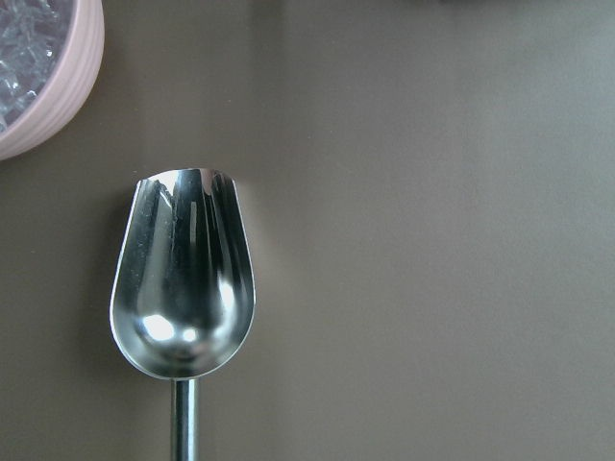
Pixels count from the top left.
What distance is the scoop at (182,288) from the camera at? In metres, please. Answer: 0.316 metres from the camera.
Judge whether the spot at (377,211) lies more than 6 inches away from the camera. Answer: yes
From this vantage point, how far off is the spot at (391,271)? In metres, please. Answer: Looks like 0.335 metres.
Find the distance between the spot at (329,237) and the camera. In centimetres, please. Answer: 33.6 centimetres.
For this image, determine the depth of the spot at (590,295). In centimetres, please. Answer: 33.1 centimetres or so.
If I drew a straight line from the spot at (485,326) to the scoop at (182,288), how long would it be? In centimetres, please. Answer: I'd say 22.5 centimetres.
